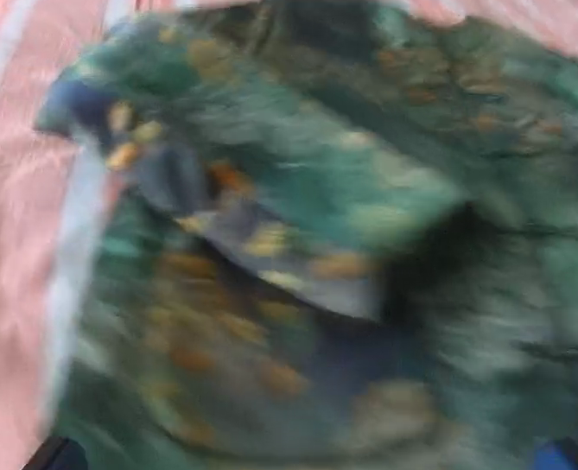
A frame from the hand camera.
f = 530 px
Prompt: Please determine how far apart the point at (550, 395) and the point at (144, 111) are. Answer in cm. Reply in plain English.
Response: The distance separating the point at (550, 395) and the point at (144, 111) is roughly 28.6 cm.

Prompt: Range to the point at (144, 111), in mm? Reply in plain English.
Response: The point at (144, 111) appears at a camera distance of 316 mm.

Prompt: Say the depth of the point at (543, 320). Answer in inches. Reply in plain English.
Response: In camera coordinates, the point at (543, 320) has a depth of 11.3 in.

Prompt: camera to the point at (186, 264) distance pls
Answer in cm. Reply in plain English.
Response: The point at (186, 264) lies at roughly 27.0 cm from the camera.

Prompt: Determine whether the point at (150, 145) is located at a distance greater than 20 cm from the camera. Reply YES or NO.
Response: YES

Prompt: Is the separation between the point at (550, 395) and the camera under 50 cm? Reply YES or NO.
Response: YES

